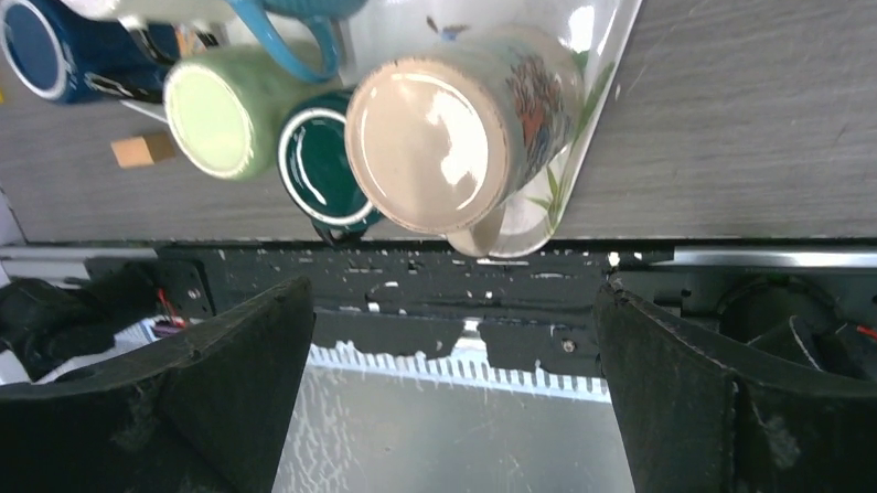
Question: If the gripper closed right now aiming at the handle located at column 245, row 4, on which side of the handle located at column 245, row 4, from the camera's view, would the gripper close, left or right?
[A] left [B] right
Answer: B

Question: Which side edge of the frame is the handle located at column 245, row 4 closest to: right or left?
[A] right [B] left
Answer: B

